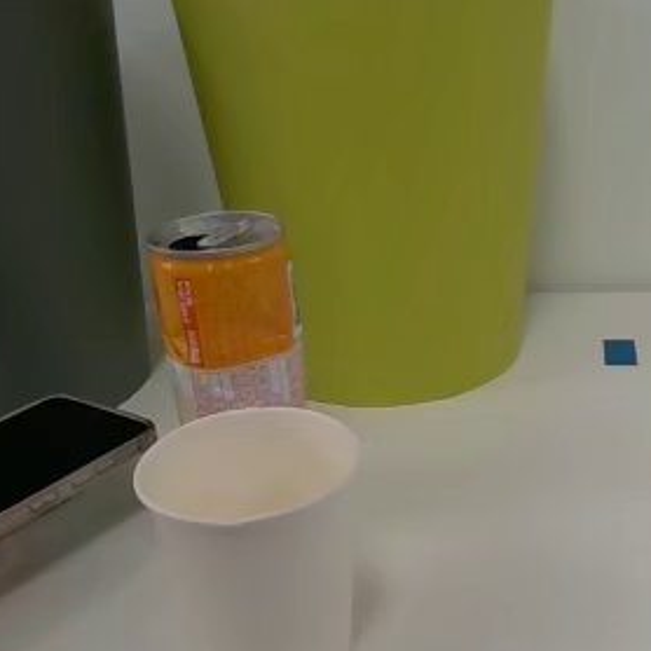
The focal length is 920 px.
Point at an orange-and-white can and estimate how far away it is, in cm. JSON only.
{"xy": [225, 303], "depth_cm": 33.2}
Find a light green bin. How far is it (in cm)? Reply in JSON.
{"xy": [394, 122], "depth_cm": 41.6}
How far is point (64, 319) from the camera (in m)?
0.471
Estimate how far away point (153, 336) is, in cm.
60.5
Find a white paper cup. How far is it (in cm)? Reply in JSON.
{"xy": [258, 532], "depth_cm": 26.7}
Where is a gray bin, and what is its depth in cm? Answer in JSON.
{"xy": [1, 221], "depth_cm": 42.8}
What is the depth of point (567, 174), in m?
0.599
